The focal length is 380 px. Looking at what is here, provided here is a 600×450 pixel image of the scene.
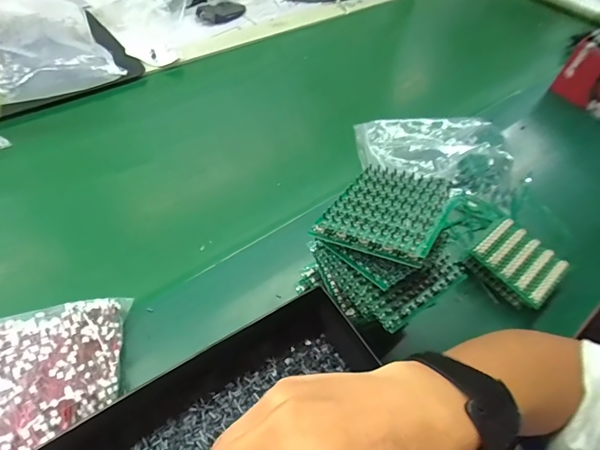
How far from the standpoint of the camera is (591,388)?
27.3 centimetres

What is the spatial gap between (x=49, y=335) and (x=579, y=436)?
0.410 m

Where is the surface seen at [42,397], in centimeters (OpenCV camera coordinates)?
(-19.1, 12.8, 28.4)

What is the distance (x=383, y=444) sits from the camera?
0.539ft

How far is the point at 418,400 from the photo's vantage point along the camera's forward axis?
189mm

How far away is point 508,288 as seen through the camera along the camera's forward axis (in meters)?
0.423

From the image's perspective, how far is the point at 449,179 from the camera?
53.3 cm

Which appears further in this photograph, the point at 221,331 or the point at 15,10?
the point at 15,10

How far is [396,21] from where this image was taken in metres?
0.984

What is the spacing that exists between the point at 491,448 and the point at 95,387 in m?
0.288

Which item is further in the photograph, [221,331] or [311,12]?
[311,12]

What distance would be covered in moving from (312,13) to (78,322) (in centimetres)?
80.4

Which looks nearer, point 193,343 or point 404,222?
point 404,222

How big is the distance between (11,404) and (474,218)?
510mm

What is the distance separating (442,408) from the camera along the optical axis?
0.191 meters

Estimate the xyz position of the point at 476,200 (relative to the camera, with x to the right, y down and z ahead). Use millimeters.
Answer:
(239, -33, 519)

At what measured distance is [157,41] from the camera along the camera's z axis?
0.713m

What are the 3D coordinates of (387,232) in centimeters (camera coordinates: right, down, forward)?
(6.1, 0.5, 26.4)

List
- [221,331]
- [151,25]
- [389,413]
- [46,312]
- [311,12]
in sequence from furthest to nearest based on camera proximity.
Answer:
[311,12]
[151,25]
[221,331]
[46,312]
[389,413]

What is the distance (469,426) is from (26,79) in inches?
22.85

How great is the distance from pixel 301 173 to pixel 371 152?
0.348m

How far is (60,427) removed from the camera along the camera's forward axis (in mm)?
281

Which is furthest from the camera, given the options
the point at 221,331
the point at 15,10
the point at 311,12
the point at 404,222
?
the point at 311,12
